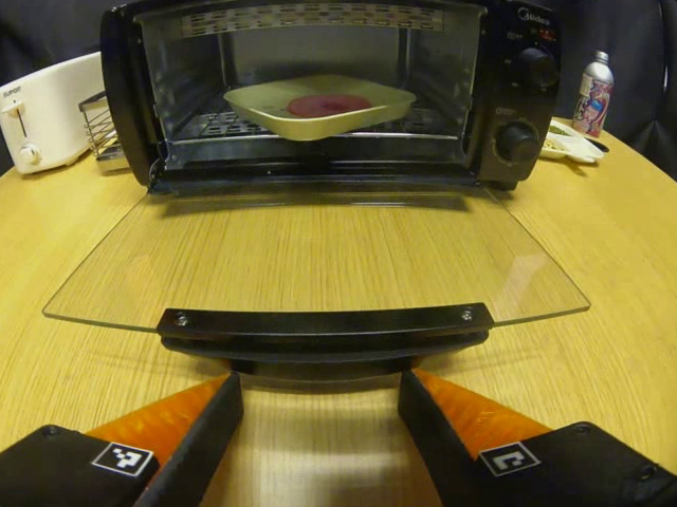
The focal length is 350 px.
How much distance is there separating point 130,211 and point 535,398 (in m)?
0.331

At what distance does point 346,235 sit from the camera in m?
0.232

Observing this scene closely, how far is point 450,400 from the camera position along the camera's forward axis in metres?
0.114

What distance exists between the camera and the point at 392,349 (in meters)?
0.132

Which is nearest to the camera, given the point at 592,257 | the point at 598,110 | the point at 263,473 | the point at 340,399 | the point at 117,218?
the point at 263,473

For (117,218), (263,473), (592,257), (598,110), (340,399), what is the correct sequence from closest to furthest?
(263,473) → (340,399) → (592,257) → (117,218) → (598,110)

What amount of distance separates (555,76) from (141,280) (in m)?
0.331

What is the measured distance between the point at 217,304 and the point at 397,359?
10.8 cm

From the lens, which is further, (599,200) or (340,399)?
(599,200)

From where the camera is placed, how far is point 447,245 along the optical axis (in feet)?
0.731

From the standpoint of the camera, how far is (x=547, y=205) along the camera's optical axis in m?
0.264

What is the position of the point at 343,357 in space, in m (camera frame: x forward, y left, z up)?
(0.130, -0.002, -0.048)

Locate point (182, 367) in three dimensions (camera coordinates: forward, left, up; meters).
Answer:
(0.151, 0.079, -0.067)

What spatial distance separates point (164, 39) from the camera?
18.9cm

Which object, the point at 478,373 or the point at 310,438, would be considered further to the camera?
the point at 478,373

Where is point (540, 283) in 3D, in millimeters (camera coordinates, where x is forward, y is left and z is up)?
(194, -133, -24)

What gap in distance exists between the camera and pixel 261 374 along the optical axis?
13.8 cm

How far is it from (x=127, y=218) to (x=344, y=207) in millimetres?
186

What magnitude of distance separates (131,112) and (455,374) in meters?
0.289

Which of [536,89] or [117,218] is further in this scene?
[117,218]

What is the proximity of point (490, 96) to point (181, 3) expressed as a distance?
0.224 meters

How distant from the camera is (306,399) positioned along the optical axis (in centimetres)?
14.4

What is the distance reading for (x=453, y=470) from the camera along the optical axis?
0.078 metres
